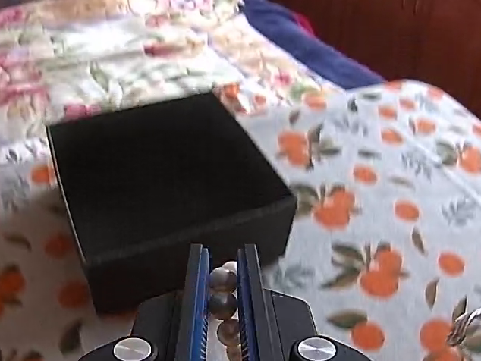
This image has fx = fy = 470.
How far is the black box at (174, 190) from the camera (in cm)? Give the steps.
Physical span ~ 14.0 cm
Edges: (70, 222), (269, 163)
Apparent span = sqrt((269 - 70)**2 + (222 - 163)**2) = 208 px
Distance from the camera = focal length * physical span / apparent span = 470 * 14.0 / 208 = 31.6 cm
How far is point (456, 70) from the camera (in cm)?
136.7
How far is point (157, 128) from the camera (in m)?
0.344
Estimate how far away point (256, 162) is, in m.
0.304
